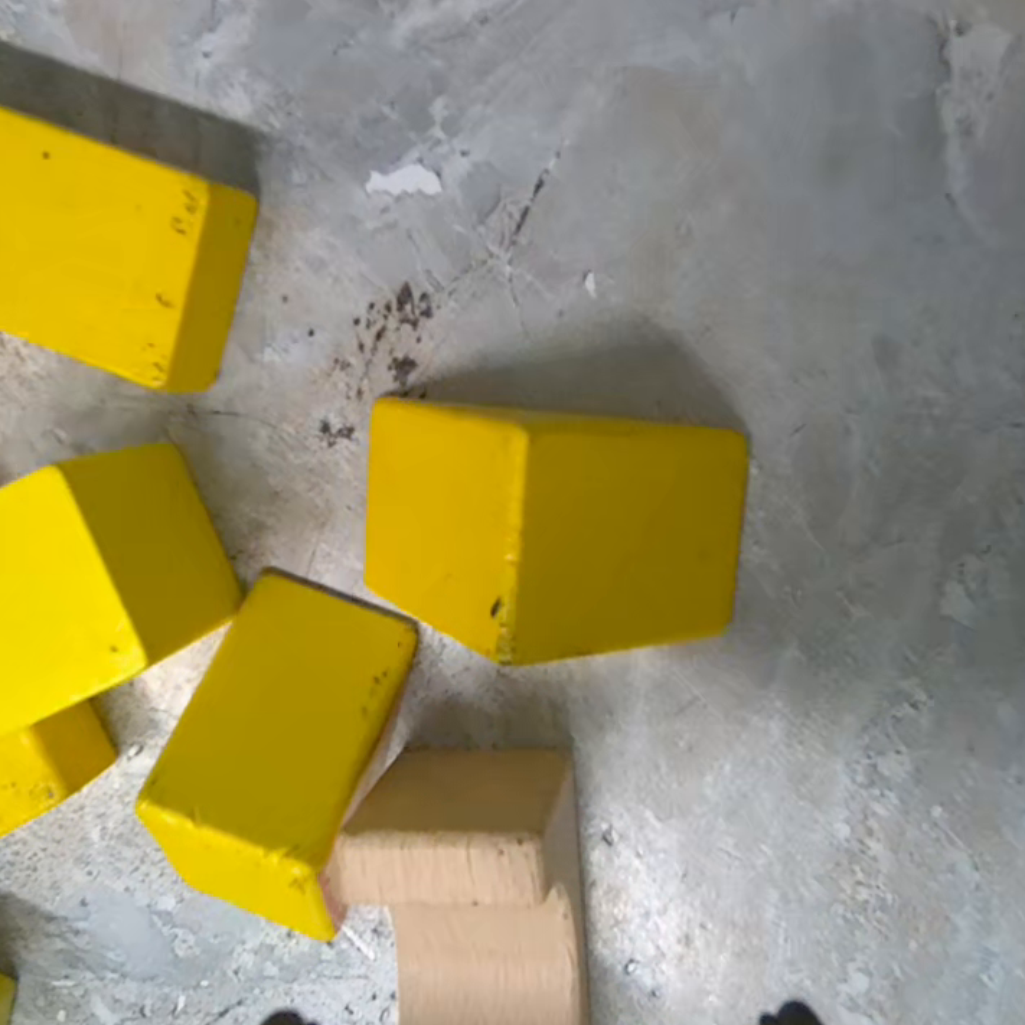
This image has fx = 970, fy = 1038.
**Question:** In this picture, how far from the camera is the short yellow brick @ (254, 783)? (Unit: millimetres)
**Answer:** 142 millimetres.

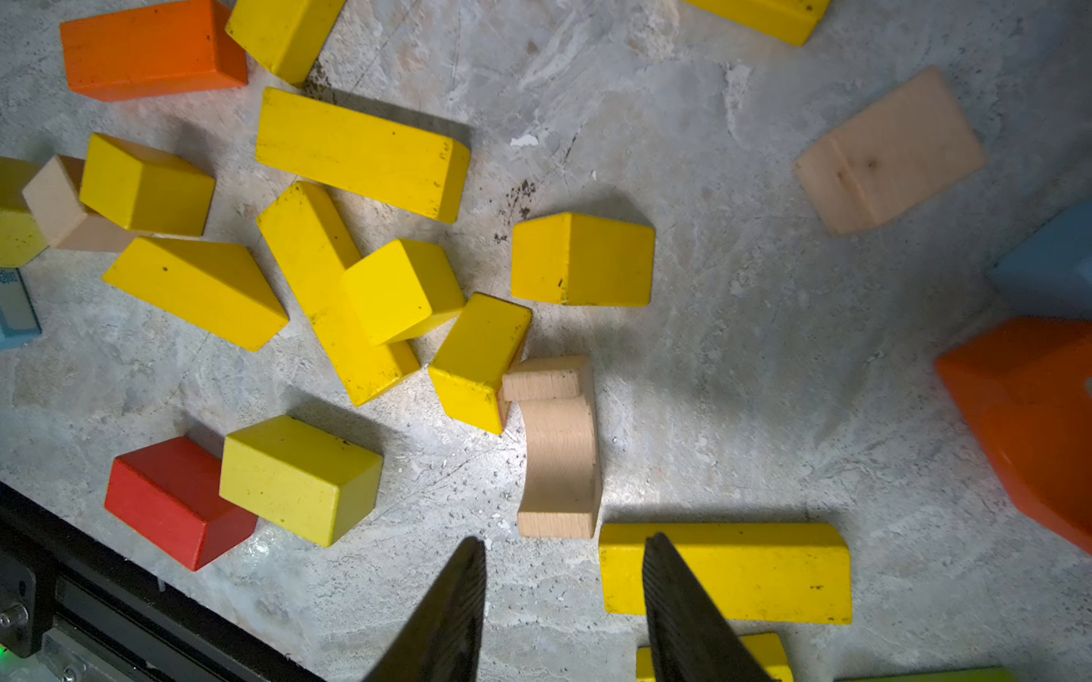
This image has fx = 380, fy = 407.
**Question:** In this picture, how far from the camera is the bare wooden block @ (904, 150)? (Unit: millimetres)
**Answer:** 109 millimetres.

